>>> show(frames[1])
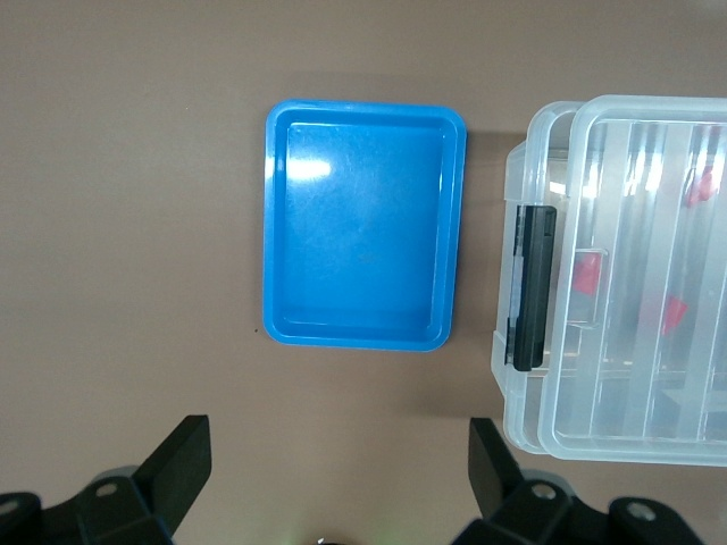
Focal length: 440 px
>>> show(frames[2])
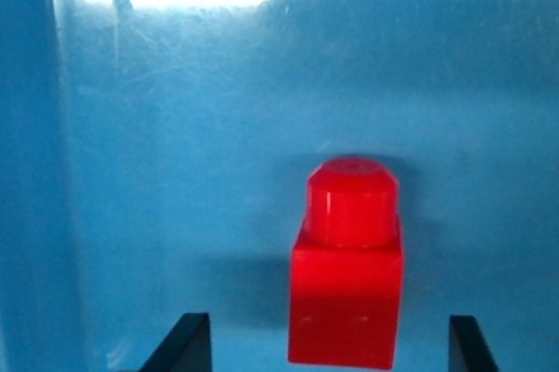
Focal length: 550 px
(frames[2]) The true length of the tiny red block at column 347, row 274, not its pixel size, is 6 cm.
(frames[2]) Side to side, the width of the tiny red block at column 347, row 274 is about 3 cm.
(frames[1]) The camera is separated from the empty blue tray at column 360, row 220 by 62 cm.
